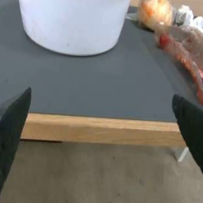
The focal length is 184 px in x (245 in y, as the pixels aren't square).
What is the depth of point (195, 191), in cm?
115.1
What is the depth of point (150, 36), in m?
0.43
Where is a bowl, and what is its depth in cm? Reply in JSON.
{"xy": [73, 8], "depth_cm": 27.2}
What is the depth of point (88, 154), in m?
1.22
